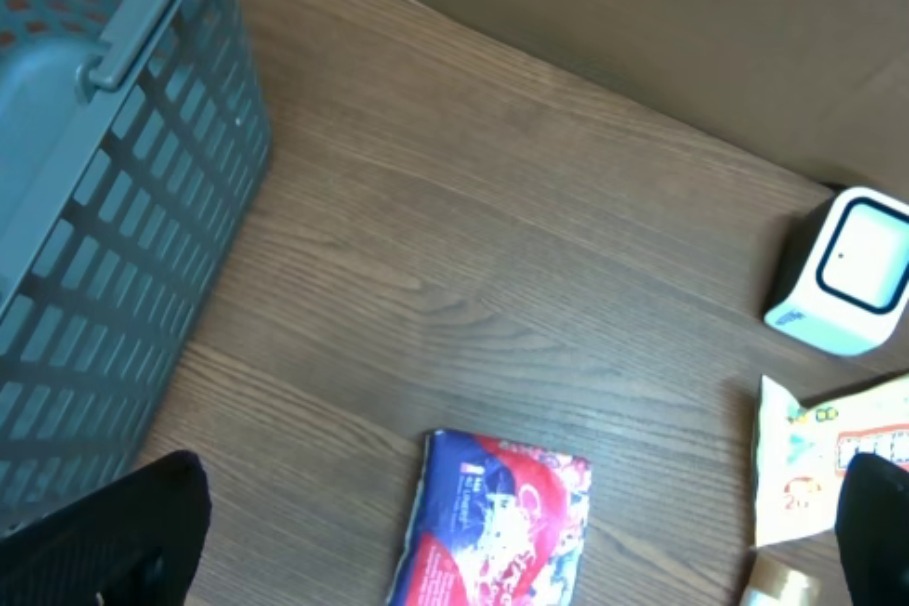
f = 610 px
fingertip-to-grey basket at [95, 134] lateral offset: Left by 0.17m.
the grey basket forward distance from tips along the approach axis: 0.18m.
